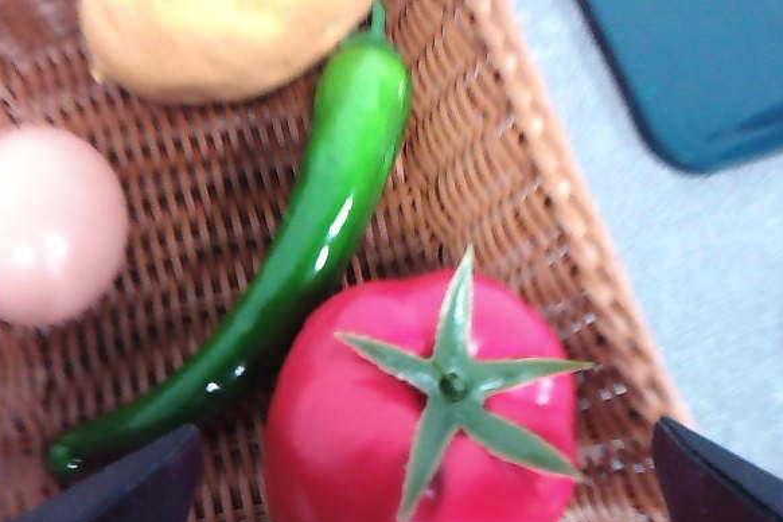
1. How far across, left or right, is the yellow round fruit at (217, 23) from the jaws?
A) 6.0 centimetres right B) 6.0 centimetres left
B
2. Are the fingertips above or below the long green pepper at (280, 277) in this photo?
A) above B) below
B
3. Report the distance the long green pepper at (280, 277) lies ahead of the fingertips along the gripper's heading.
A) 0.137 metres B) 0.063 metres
B
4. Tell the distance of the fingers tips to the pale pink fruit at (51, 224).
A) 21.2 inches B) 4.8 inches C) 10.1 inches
B
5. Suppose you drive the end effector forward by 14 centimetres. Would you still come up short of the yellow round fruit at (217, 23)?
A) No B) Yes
A
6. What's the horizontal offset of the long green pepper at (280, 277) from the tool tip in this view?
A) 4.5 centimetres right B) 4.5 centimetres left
B
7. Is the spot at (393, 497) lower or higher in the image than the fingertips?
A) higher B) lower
B
